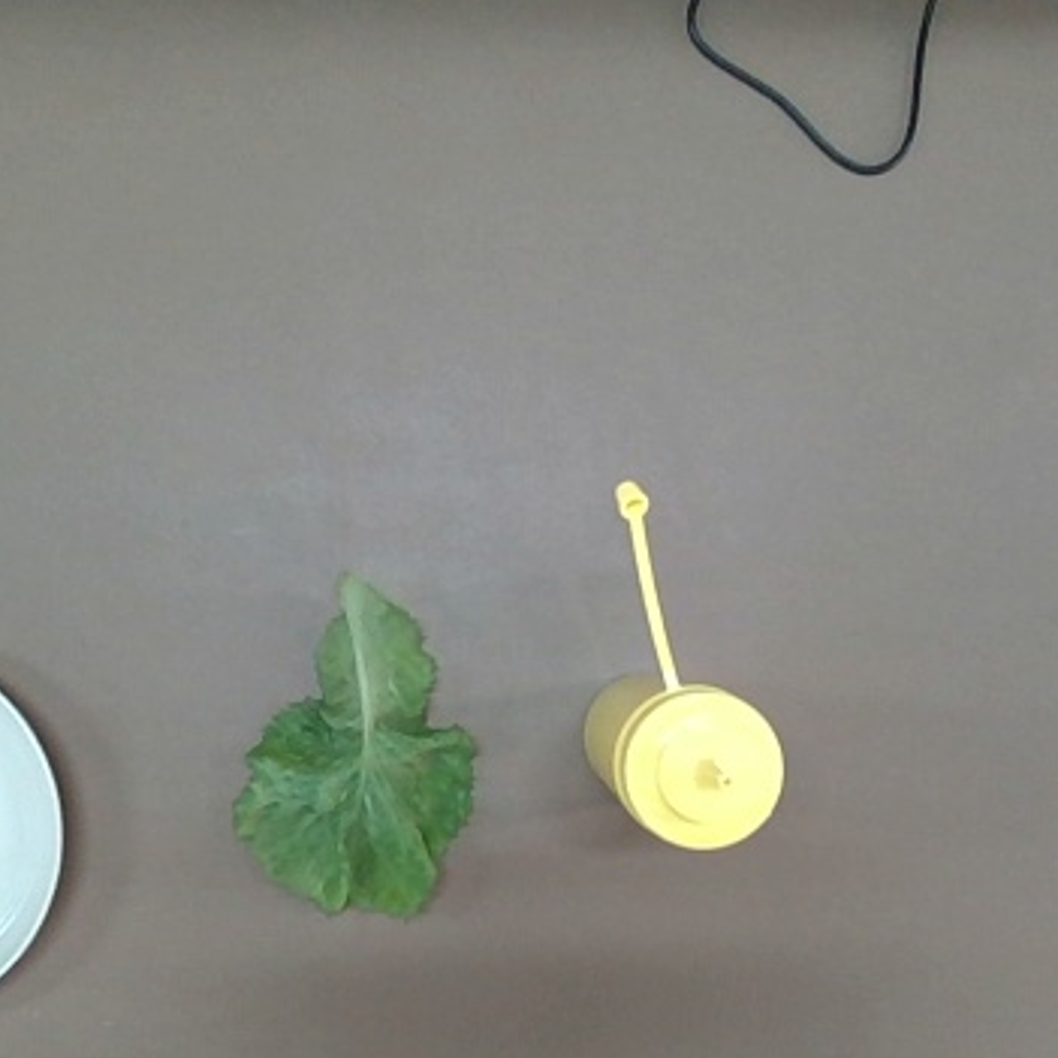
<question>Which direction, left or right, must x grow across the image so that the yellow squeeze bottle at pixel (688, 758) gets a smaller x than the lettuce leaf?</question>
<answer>left</answer>
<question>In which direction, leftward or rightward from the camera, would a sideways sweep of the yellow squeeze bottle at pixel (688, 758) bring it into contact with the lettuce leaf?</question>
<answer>leftward</answer>
